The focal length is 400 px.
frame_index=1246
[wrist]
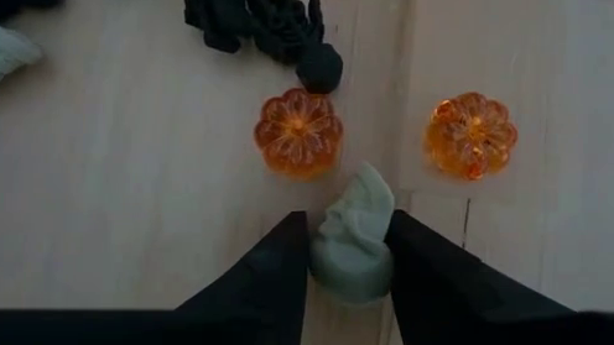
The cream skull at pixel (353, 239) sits 0.09 m from the camera.
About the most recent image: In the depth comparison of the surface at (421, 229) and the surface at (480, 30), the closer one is the surface at (421, 229).
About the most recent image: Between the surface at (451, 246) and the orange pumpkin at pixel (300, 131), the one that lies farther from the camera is the orange pumpkin at pixel (300, 131).
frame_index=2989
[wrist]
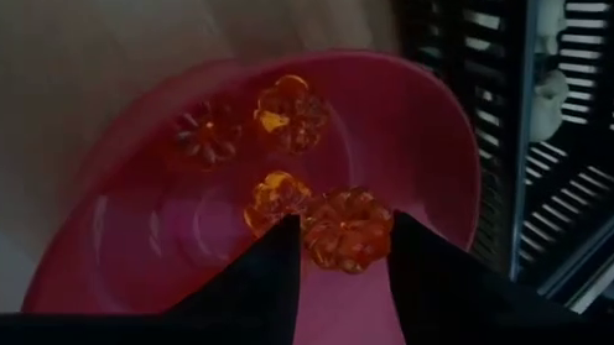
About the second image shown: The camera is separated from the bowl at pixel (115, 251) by 0.11 m.
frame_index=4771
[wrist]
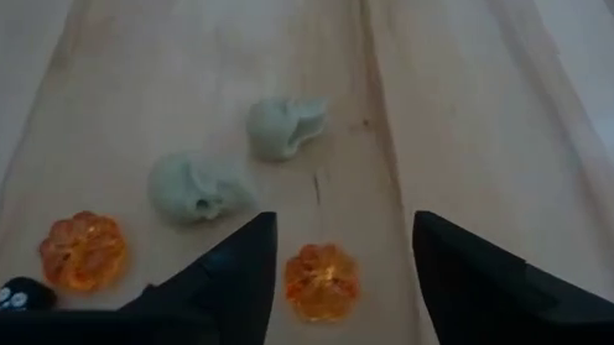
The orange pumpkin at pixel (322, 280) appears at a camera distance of 0.12 m.
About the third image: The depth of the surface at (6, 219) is 0.13 m.
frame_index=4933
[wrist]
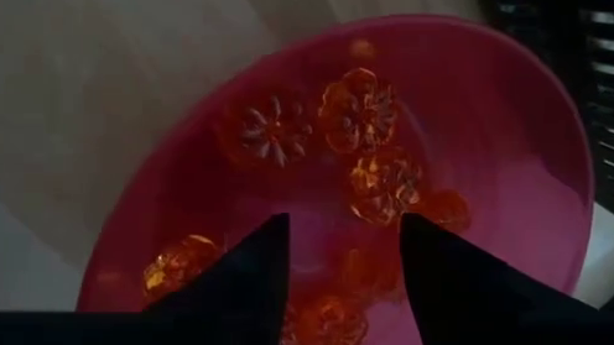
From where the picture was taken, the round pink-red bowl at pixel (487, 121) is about 0.11 m away.
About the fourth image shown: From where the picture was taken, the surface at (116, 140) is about 0.10 m away.
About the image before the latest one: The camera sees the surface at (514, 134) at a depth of 0.17 m.
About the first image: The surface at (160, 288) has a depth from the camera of 0.11 m.
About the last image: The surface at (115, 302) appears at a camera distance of 0.10 m.
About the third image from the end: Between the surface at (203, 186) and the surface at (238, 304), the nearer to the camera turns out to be the surface at (238, 304).
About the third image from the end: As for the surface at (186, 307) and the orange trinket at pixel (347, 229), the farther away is the orange trinket at pixel (347, 229).
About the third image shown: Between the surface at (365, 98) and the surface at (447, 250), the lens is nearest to the surface at (447, 250).
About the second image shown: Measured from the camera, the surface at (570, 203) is 0.18 m away.
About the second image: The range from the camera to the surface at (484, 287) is 0.07 m.
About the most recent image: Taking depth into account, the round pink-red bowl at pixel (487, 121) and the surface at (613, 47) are 0.03 m apart.
